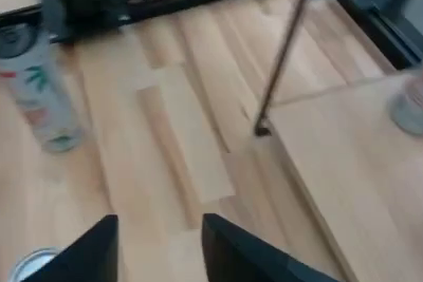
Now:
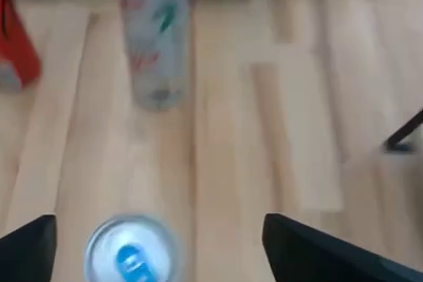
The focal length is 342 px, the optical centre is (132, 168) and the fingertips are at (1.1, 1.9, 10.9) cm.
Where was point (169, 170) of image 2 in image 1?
[86, 201]
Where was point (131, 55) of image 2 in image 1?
[25, 113]
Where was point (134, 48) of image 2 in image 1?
[24, 108]
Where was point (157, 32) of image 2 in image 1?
[36, 92]
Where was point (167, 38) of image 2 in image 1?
[48, 94]
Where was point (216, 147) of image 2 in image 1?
[122, 169]
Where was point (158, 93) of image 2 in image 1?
[57, 139]
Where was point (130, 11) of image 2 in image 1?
[8, 81]
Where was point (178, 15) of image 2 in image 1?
[51, 74]
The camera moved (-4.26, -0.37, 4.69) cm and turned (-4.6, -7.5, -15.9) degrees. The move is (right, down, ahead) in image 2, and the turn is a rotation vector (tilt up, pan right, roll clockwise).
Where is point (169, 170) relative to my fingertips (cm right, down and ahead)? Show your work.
In image 1: (86, 201)
Lens distortion: small
Corrected for the turn = (86, 201) rotated by (4.6, 7.5, 15.9) degrees = (127, 166)
Disparity in x = 127 − 169 = -42 px
Pixels from centre = 127 − 132 = -5 px
Depth = (focal length × move right − pixels from centre × move ahead) ÷ disparity = (342 × (-4.26) − (-5) × 4.69) ÷ (-42) = (-1456.92 − (-23.45)) ÷ (-42) = -1433.47 ÷ (-42) = 34.1 cm
Right of the camera = (x − centre x) × depth ÷ focal length = (169 − 132) × 34.1 ÷ 342 = 3.7 cm
Down from the camera = (y − centre y) × depth ÷ focal length = (170 − 168) × 34.1 ÷ 342 = 0.2 cm
From the fingertips = (right, down, depth) − fingertips = (3.7, 0.2, 34.1) − (1.1, 1.9, 10.9) = (2.6, -1.7, 23.2) cm
Between the fingers? no
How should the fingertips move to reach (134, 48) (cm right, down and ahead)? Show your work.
In image 1: (24, 108)
Lens distortion: small
Corrected for the turn = (24, 108) rotated by (4.6, 7.5, 15.9) degrees = (93, 61)
Disparity in x = 93 − 134 = -41 px
Pixels from centre = 93 − 132 = -39 px
Depth = (focal length × move right − pixels from centre × move ahead) ÷ disparity = (342 × (-4.26) − (-39) × 4.69) ÷ (-41) = (-1456.92 − (-182.91)) ÷ (-41) = -1274.01 ÷ (-41) = 31.1 cm
Right of the camera = (x − centre x) × depth ÷ focal length = (134 − 132) × 31.1 ÷ 342 = 0.2 cm
Down from the camera = (y − centre y) × depth ÷ focal length = (48 − 168) × 31.1 ÷ 342 = -10.9 cm
From the fingertips = (right, down, depth) − fingertips = (0.2, -10.9, 31.1) − (1.1, 1.9, 10.9) = (-0.9, -12.8, 20.2) cm
Between the fingers? no
